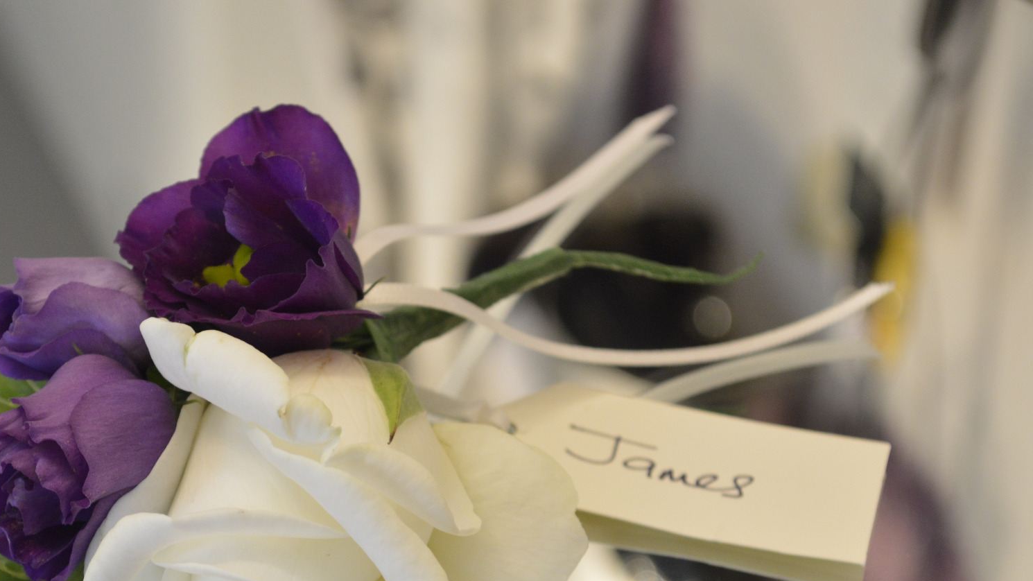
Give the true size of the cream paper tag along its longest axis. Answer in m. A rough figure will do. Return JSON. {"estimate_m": 0.05}
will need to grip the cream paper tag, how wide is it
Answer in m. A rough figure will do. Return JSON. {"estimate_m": 0.02}
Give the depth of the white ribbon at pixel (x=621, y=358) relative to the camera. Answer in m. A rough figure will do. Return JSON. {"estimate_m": 0.25}
